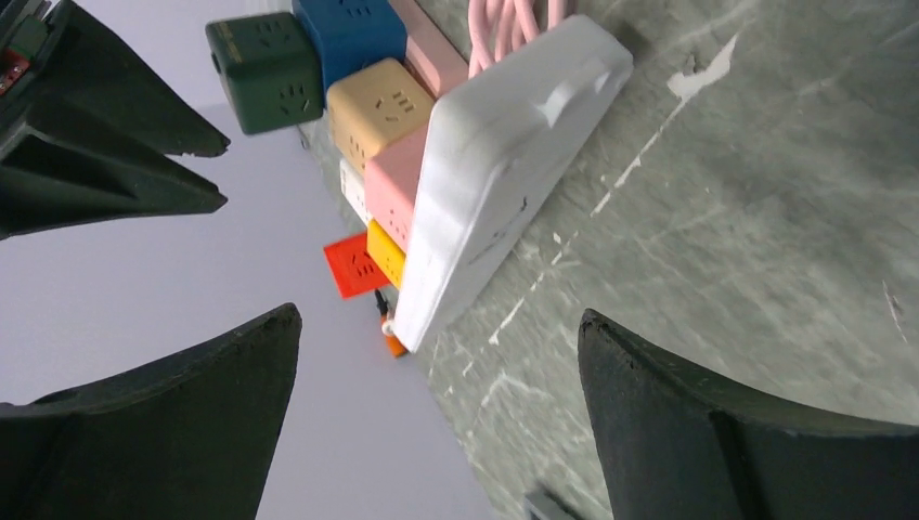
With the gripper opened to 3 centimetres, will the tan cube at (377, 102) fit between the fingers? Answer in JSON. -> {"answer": false}
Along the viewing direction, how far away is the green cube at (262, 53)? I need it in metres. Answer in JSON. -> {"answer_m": 0.289}
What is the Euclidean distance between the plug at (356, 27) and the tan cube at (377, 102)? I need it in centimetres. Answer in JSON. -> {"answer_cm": 5.2}
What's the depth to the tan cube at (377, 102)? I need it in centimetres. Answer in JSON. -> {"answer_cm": 29.5}
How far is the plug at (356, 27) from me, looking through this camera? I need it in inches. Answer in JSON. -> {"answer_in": 11.8}
